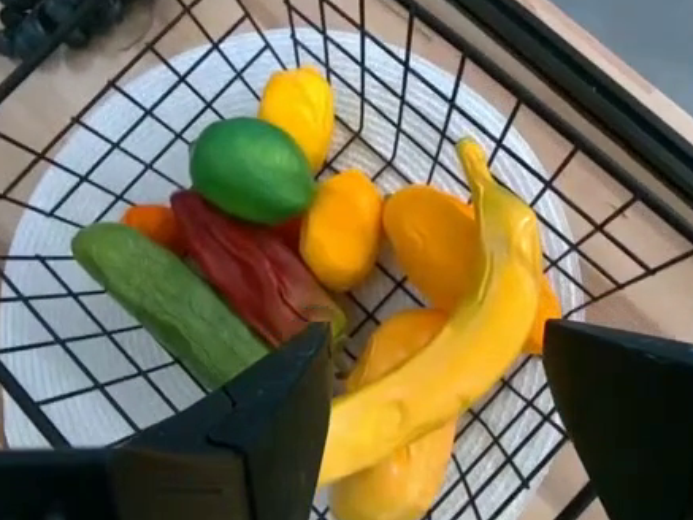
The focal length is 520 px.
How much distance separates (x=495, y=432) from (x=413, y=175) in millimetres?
165

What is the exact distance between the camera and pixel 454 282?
0.25m

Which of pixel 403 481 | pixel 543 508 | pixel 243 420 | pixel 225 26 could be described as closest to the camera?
pixel 243 420

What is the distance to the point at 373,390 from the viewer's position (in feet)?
0.73

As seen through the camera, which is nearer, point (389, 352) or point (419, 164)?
point (389, 352)

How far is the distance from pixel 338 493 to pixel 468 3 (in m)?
0.31

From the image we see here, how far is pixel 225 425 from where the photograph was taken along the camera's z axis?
6.4cm

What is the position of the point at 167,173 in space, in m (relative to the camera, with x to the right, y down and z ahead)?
(-0.120, -0.059, 0.358)

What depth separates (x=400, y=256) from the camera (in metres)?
0.27

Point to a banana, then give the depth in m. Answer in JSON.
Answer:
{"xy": [471, 340], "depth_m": 0.216}

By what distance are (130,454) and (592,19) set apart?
1434mm

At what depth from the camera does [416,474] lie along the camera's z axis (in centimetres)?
24.8

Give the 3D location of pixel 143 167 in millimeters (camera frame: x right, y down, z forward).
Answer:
(-140, -65, 368)

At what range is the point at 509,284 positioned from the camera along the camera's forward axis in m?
0.22

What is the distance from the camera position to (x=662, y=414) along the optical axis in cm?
6.5

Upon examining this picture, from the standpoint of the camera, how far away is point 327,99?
30.6 cm

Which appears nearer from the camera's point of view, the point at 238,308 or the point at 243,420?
the point at 243,420

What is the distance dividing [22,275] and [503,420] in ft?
1.09
